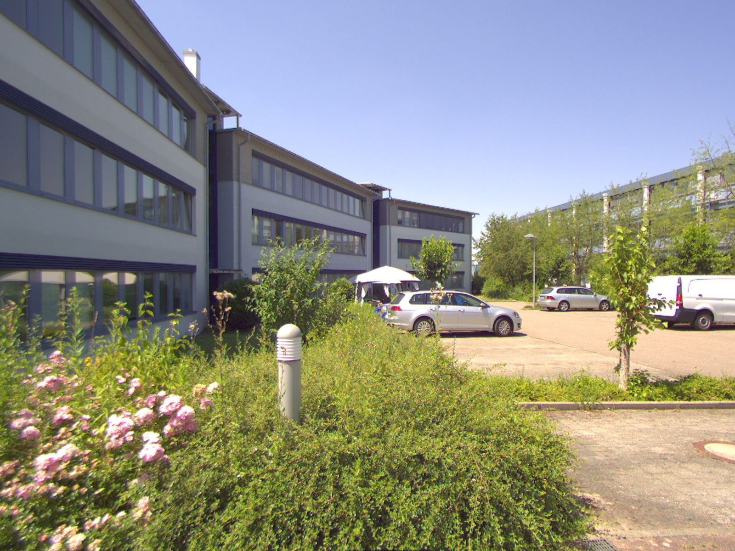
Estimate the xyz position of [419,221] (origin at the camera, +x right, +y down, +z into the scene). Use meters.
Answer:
(5.79, -5.69, 49.48)

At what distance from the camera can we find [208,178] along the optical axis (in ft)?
80.6

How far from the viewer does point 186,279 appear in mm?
20010

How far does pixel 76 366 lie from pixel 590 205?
35.8m

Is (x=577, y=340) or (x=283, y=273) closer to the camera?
(x=283, y=273)

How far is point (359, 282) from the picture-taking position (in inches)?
1063

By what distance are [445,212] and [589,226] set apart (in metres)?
17.0

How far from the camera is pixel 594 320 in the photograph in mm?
18001

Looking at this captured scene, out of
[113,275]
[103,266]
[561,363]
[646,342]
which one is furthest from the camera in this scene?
[113,275]

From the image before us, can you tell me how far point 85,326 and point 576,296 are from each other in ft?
80.4

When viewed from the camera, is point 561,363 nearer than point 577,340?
Yes

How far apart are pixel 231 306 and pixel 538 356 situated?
1377cm

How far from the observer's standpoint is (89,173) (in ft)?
40.9

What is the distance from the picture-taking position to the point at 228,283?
20.1 m

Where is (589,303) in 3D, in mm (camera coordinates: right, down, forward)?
(13301, 1612, 26541)

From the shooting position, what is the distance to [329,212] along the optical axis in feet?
115

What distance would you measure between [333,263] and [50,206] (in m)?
25.5

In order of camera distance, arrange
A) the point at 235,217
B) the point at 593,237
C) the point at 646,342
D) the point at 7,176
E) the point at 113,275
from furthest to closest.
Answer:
the point at 593,237, the point at 235,217, the point at 113,275, the point at 646,342, the point at 7,176

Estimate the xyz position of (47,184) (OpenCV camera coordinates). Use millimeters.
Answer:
(-7409, -2026, 10823)

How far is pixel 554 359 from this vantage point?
9.38 m

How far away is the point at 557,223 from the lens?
123 ft

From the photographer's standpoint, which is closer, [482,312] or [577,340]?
[577,340]

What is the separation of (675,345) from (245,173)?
21.7 meters
